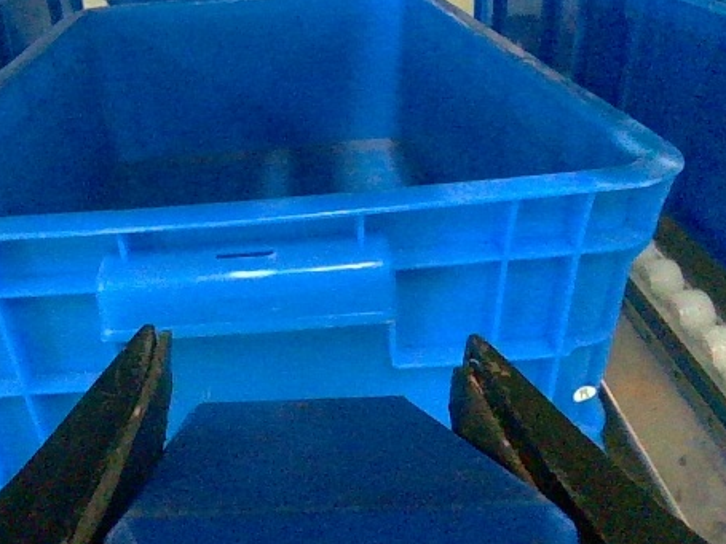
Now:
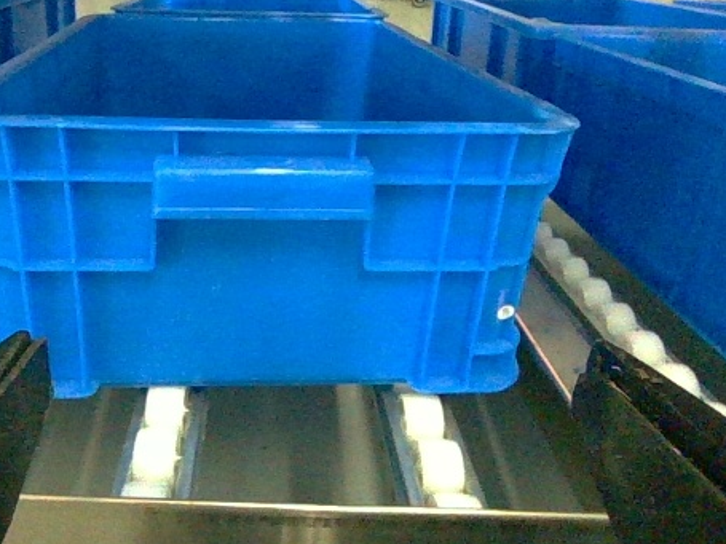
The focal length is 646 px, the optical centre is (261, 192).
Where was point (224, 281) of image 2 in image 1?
[215, 391]
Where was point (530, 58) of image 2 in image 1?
[595, 6]
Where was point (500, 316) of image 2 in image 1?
[577, 399]
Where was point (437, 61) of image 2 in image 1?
[482, 41]
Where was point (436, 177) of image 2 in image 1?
[481, 253]
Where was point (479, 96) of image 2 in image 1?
[538, 95]
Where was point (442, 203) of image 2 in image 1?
[492, 282]
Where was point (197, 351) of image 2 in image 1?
hidden
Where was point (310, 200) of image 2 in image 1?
[308, 305]
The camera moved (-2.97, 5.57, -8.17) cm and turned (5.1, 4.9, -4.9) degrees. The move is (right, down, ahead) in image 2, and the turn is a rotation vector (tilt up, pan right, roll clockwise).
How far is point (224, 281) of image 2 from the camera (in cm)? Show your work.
Same point in image 1: (215, 391)
Lens distortion: small
Corrected for the turn = (215, 391) rotated by (-5.1, -4.9, 4.9) degrees = (136, 451)
Shift in y = 451 - 281 = 170 px
Pixels from centre = 451 - 192 = 259 px
Depth = (focal length * move down - pixels from centre * move ahead) / shift = (646 * 5.57 - 259 * (-8.17)) / 170 = (3598.22 - (-2116.03)) / 170 = 5714.25 / 170 = 33.6 cm
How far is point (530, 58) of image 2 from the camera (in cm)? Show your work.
Same point in image 1: (595, 6)
Lens distortion: small
Corrected for the turn = (595, 6) rotated by (-5.1, -4.9, 4.9) degrees = (534, 98)
Shift in y = 98 - 58 = 40 px
Pixels from centre = 98 - 192 = -94 px
Depth = (focal length * move down - pixels from centre * move ahead) / shift = (646 * 5.57 - (-94) * (-8.17)) / 40 = (3598.22 - 767.98) / 40 = 2830.24 / 40 = 70.8 cm
